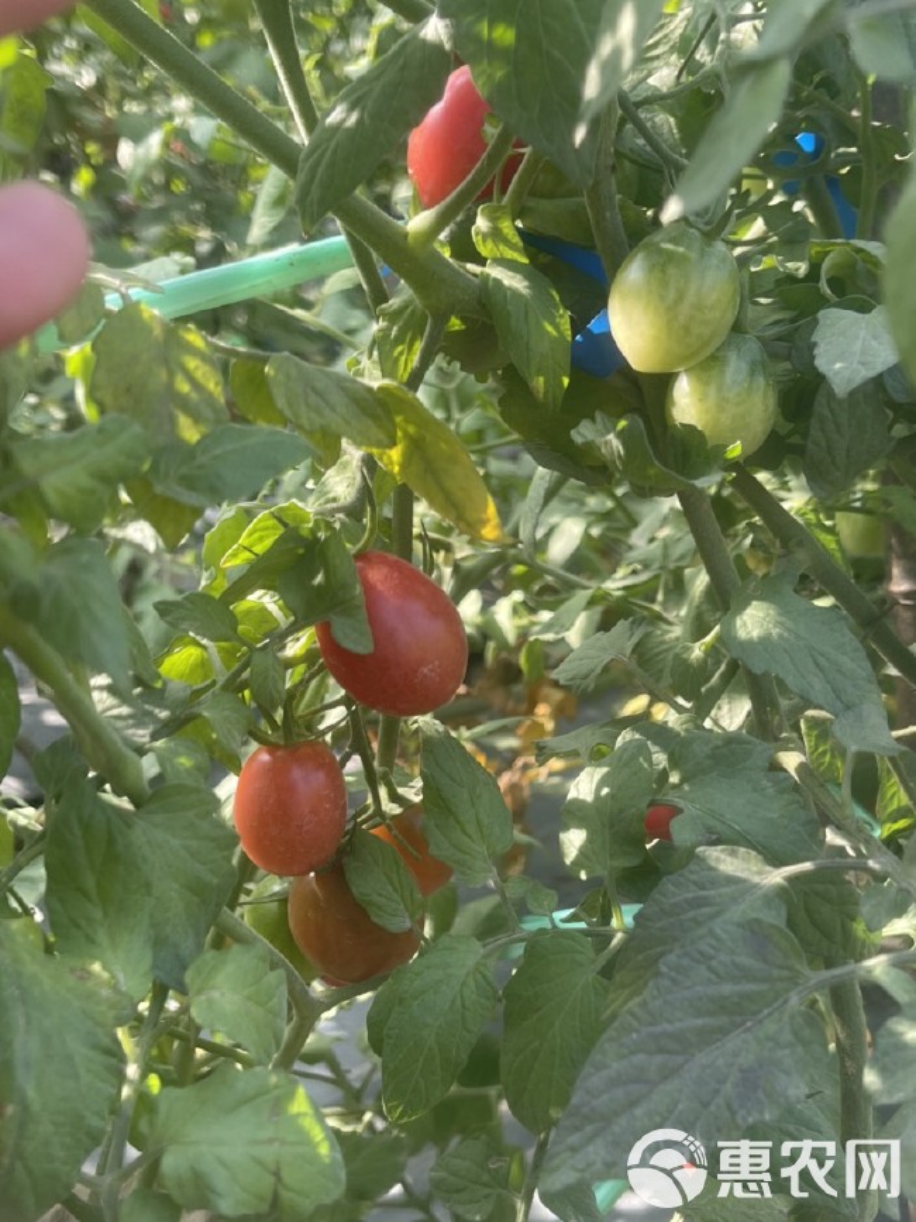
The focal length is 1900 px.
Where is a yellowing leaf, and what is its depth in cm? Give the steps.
Pixel: (437, 465)
Opposite edges: (378, 386), (493, 541)
Apparent size = sqrt((493 - 378)^2 + (541 - 386)^2) = 193 px
Real size: about 4.6 cm
Distance from the camera = focal length * real size / apparent size = 1900 * 4.6 / 193 = 45.3 cm
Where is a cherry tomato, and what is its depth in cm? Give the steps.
Pixel: (400, 642)
Opposite edges: (392, 556), (407, 716)
Apparent size = sqrt((407 - 392)^2 + (716 - 556)^2) = 161 px
Real size: about 4.0 cm
Distance from the camera = focal length * real size / apparent size = 1900 * 4.0 / 161 = 47.2 cm
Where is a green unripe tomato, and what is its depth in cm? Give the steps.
Pixel: (674, 299)
Opposite edges: (639, 371), (703, 237)
Apparent size = sqrt((703 - 639)^2 + (371 - 237)^2) = 148 px
Real size: about 3.5 cm
Distance from the camera = focal length * real size / apparent size = 1900 * 3.5 / 148 = 44.9 cm
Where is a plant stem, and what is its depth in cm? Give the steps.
Pixel: (726, 592)
Opposite edges: (689, 488), (774, 736)
Apparent size = sqrt((774 - 689)^2 + (736 - 488)^2) = 262 px
Real size: about 7.0 cm
Distance from the camera = focal length * real size / apparent size = 1900 * 7.0 / 262 = 50.8 cm
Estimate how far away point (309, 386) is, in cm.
41.8
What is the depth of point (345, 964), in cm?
52.1
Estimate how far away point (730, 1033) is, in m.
0.390
